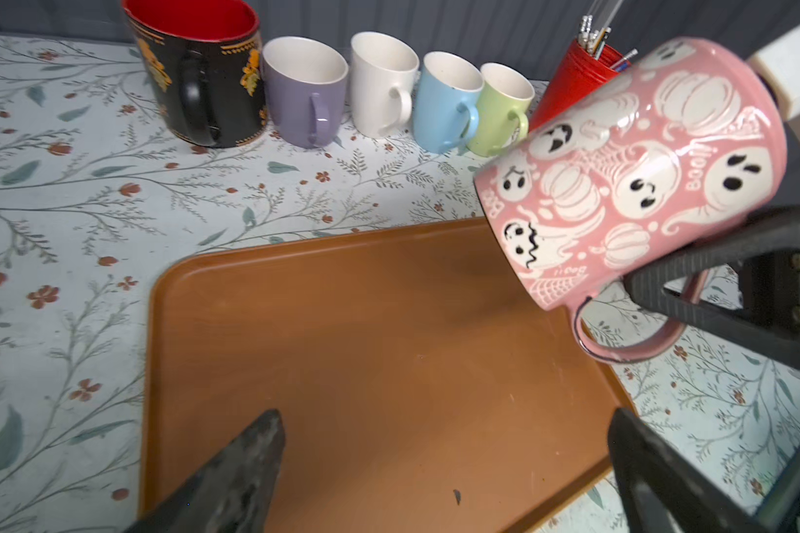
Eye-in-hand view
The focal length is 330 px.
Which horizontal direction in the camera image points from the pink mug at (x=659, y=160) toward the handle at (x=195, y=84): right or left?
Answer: left
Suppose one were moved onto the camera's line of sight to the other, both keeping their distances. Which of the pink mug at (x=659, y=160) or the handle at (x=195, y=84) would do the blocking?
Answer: the pink mug
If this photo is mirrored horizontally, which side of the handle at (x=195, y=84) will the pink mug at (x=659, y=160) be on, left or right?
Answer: left
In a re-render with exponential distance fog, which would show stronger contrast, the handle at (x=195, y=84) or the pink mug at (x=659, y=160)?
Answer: the pink mug
